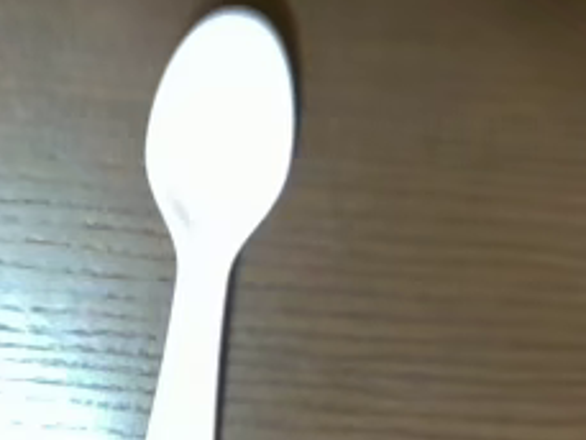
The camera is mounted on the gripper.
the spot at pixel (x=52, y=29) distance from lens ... 19 centimetres.
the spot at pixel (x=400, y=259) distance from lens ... 21 centimetres.
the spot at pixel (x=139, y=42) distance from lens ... 19 centimetres.
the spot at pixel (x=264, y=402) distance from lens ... 21 centimetres.
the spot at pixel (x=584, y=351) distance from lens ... 22 centimetres.
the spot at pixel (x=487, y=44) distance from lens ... 20 centimetres.
